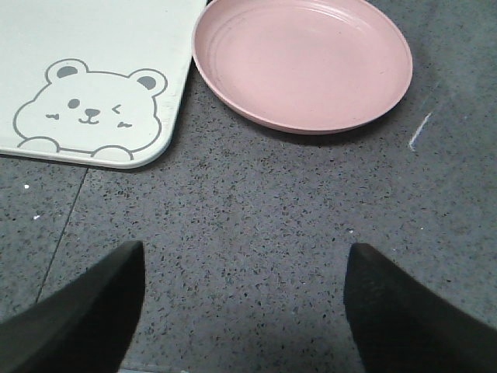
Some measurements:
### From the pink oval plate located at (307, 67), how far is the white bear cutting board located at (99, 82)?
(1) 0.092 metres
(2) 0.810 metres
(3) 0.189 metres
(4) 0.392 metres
3

